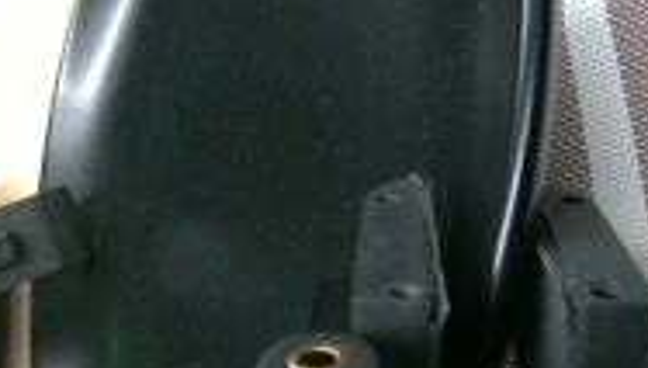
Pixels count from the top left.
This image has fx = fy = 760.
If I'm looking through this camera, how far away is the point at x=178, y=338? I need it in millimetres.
197 mm.

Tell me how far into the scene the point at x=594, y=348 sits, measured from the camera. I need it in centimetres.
7 cm.

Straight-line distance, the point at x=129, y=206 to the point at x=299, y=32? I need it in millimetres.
81 mm.

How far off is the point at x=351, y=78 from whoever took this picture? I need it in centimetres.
17 cm.

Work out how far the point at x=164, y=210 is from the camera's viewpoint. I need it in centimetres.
22 cm.

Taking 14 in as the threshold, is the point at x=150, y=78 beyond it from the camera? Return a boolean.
False

